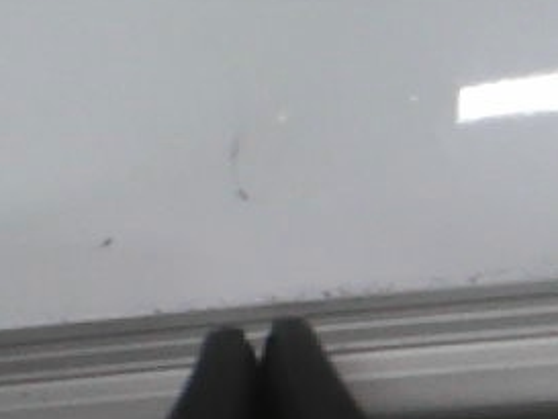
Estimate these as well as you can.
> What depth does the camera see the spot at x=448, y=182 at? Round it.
~15 cm
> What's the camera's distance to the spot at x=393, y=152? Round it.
~15 cm
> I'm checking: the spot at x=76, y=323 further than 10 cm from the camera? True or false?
true
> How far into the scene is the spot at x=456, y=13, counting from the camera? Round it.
~14 cm
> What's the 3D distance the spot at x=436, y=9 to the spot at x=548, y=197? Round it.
~3 cm
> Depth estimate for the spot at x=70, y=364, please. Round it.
~15 cm
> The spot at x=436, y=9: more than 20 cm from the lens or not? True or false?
false
